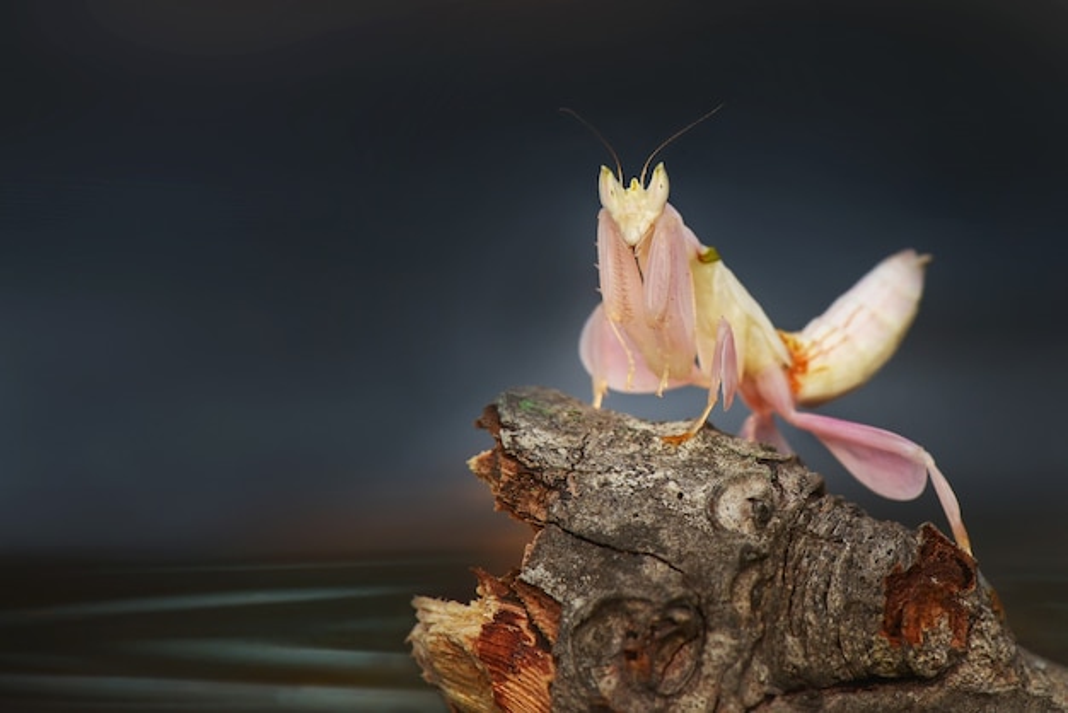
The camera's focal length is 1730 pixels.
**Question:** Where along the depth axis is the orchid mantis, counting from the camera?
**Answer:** 6.5 inches

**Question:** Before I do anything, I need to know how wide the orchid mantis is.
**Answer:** 1.1 inches

